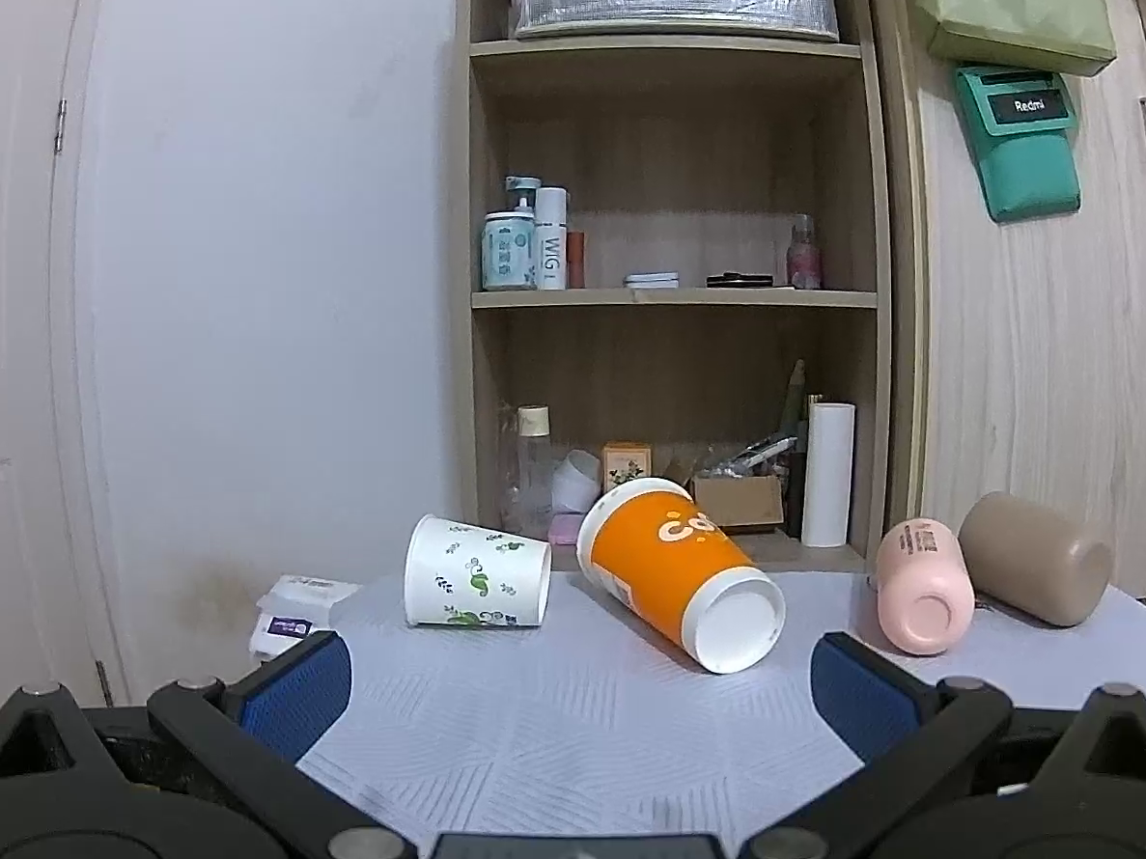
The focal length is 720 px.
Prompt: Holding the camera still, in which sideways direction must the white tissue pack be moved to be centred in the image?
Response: Right

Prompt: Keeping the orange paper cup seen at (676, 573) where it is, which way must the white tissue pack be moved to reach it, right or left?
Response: Right

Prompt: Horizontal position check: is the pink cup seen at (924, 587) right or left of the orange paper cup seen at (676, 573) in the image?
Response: Right

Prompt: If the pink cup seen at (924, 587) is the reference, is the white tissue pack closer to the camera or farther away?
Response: Farther

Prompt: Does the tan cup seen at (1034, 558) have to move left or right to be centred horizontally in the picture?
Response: Left

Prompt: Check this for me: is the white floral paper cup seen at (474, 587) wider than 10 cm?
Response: Nope

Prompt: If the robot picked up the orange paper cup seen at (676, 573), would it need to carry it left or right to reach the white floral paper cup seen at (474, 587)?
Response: Left

